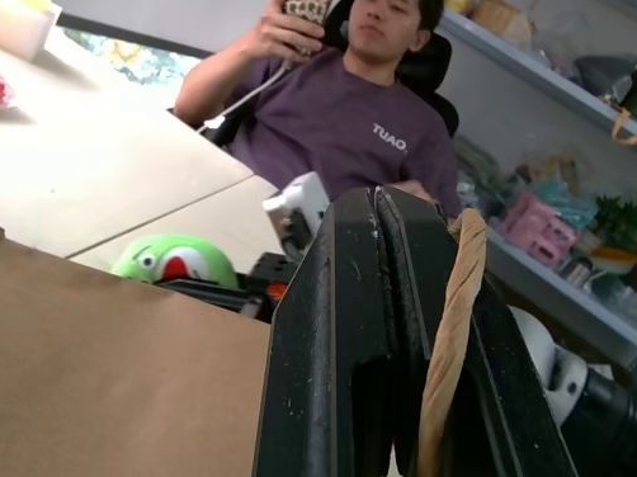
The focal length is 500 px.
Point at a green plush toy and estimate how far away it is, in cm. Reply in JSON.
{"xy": [157, 258], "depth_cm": 32.1}
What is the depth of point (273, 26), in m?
0.77
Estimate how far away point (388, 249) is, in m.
0.07
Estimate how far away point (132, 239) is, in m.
0.42
